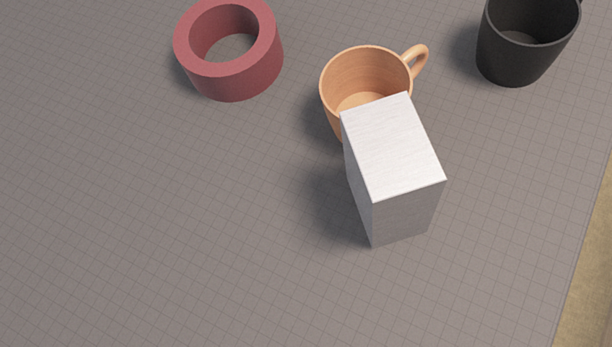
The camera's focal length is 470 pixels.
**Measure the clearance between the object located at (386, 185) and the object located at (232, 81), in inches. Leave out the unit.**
5.4

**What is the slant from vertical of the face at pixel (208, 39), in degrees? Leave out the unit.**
0

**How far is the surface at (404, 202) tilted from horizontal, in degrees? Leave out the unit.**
90

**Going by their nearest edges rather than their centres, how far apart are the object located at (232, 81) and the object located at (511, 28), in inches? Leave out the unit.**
7.9

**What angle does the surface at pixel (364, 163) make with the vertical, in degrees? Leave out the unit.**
90

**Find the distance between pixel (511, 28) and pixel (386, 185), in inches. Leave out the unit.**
11.3

